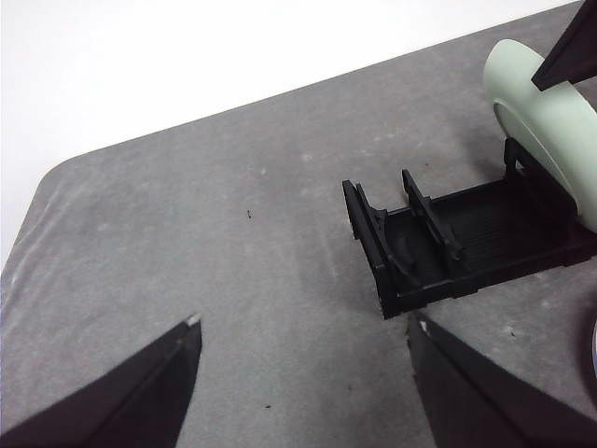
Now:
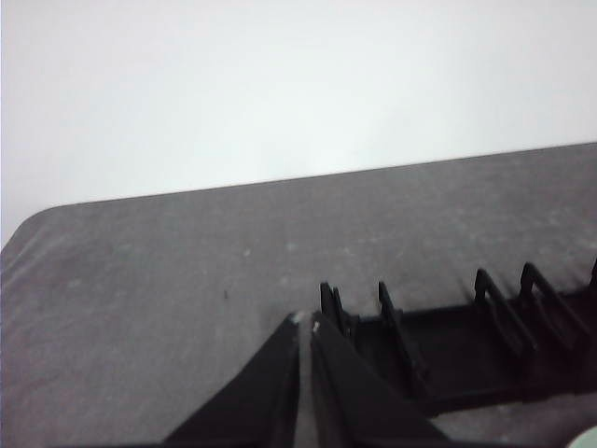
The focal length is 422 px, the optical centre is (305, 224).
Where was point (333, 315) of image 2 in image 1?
[359, 210]
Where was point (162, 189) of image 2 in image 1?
[168, 124]
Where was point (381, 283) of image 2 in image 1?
[406, 171]
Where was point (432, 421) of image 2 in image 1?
[469, 297]
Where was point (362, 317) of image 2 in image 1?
[389, 210]
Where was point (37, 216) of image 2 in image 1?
[54, 170]
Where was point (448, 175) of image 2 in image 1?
[463, 53]
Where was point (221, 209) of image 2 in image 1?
[230, 133]
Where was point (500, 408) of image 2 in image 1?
[538, 275]
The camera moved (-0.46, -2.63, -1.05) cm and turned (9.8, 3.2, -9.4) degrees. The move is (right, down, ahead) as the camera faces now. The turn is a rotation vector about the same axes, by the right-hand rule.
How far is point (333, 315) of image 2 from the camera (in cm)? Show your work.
Same point in image 1: (359, 210)
Lens distortion: small
Corrected for the turn = (359, 210) rotated by (-9.8, -3.2, 9.4) degrees = (331, 289)
Disparity in y = 289 - 315 = -26 px
Pixels from centre = 289 - 224 = 65 px
Depth = (focal length * move down - pixels from centre * move ahead) / disparity = (422 * (-2.63) - 65 * (-1.05)) / (-26) = (-1109.86 - (-68.25)) / (-26) = -1041.61 / (-26) = 40.1 cm
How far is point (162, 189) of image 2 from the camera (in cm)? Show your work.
Same point in image 1: (168, 124)
Lens distortion: small
Corrected for the turn = (168, 124) rotated by (-9.8, -3.2, 9.4) degrees = (158, 174)
Disparity in y = 174 - 189 = -15 px
Pixels from centre = 174 - 224 = -50 px
Depth = (focal length * move down - pixels from centre * move ahead) / disparity = (422 * (-2.63) - (-50) * (-1.05)) / (-15) = (-1109.86 - 52.5) / (-15) = -1162.36 / (-15) = 77.5 cm
